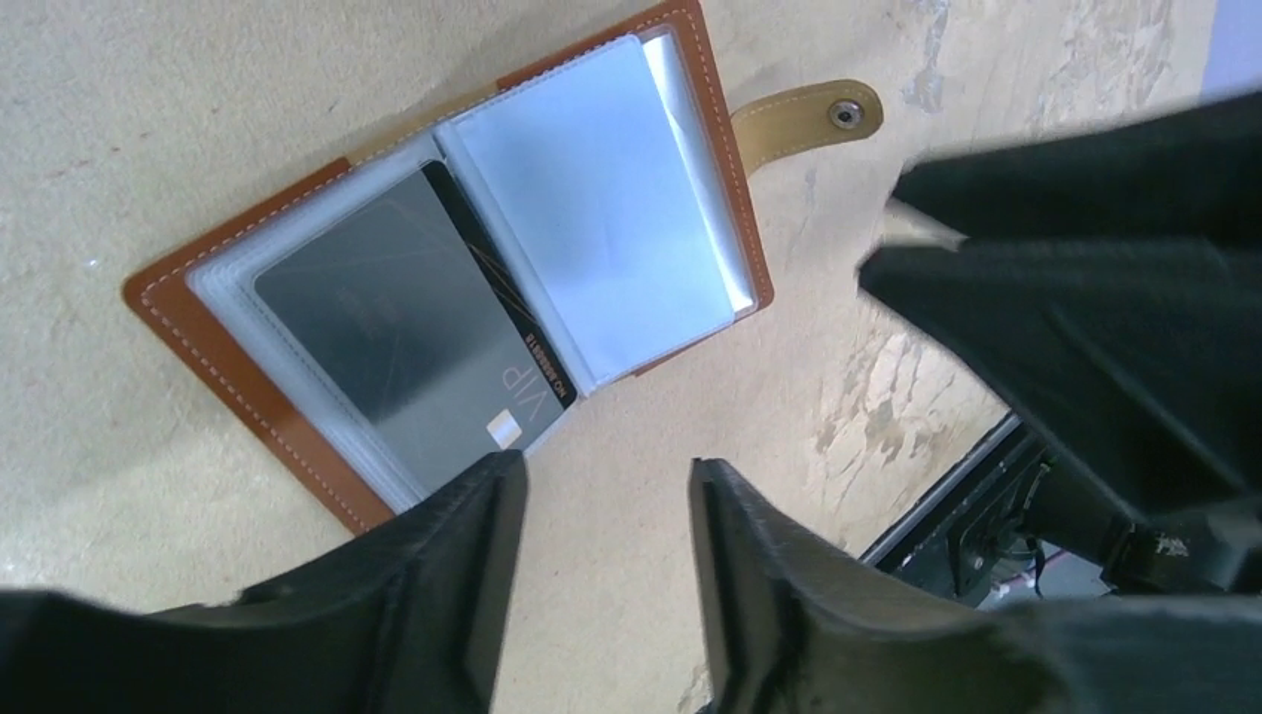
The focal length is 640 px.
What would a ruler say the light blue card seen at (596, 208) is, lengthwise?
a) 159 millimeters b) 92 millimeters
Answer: b
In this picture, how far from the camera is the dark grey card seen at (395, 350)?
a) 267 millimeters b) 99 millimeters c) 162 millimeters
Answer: c
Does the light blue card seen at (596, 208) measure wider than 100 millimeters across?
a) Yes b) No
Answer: b
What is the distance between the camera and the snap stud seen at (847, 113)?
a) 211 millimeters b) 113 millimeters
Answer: a
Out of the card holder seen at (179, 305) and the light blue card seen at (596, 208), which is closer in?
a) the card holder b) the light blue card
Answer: a
